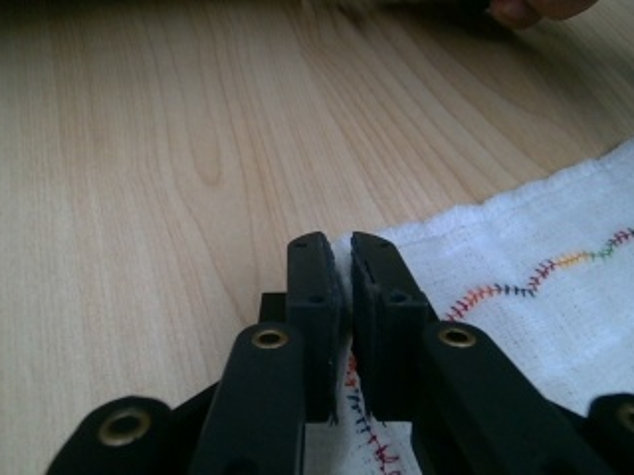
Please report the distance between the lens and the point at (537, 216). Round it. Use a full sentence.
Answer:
The camera sees the point at (537, 216) at a depth of 14 cm.
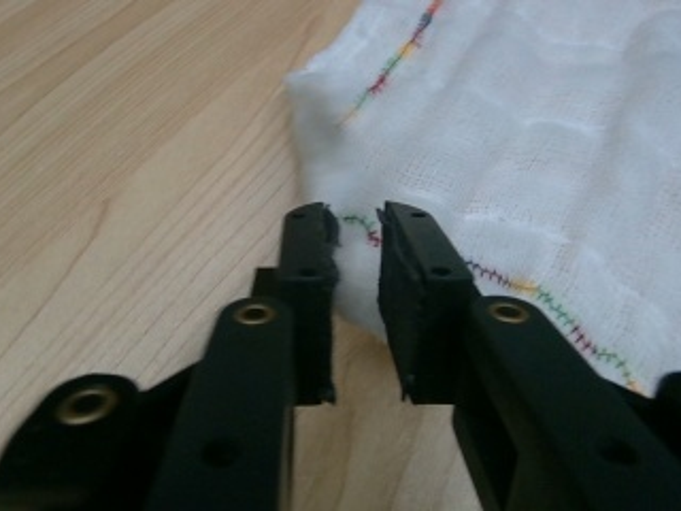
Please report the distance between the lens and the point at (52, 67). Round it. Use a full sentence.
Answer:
The camera sees the point at (52, 67) at a depth of 18 cm.
